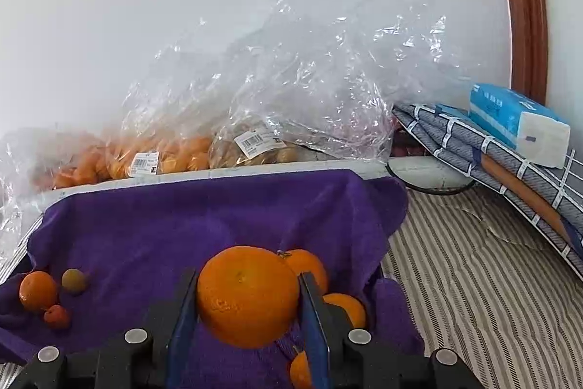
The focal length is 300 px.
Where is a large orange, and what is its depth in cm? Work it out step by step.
Pixel: (246, 288)
Edges: (197, 293), (297, 300)
Size in pixels = sqrt((297 - 197)^2 + (300 - 293)^2) = 100 px
Actual size: about 3.6 cm
Depth = focal length * actual size / size in pixels = 300 * 3.6 / 100 = 10.8 cm
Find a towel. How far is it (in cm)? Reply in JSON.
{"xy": [135, 238], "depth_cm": 28.6}
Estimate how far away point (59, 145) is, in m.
0.389
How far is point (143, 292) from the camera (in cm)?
22.6
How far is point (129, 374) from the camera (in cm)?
6.0
